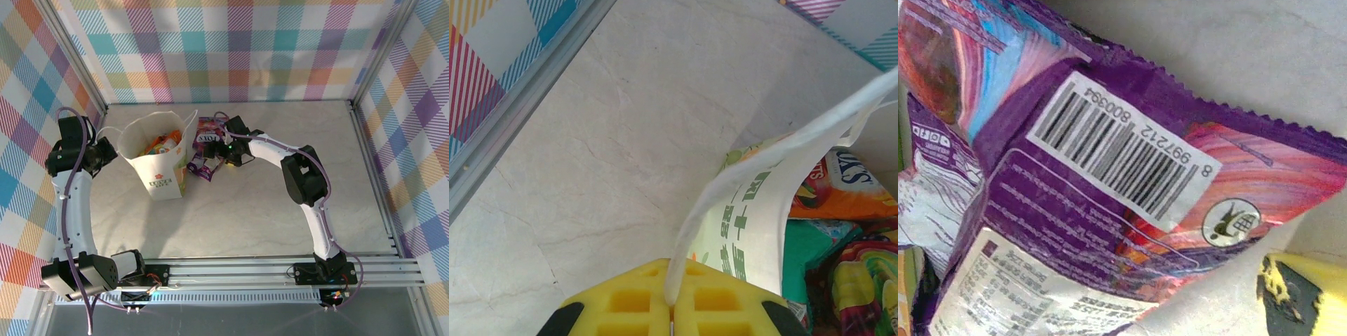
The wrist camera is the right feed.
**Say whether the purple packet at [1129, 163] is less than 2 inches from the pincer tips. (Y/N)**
Y.

